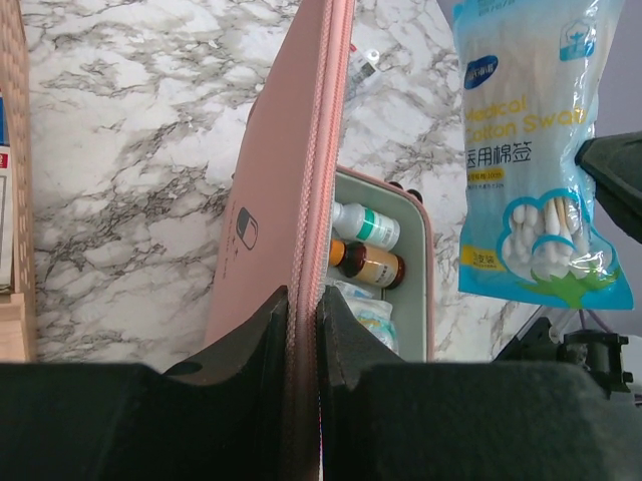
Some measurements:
Give me the fingertip distance to the lid near x=266, y=200. Measure in cm.
Answer: approx. 4.9 cm
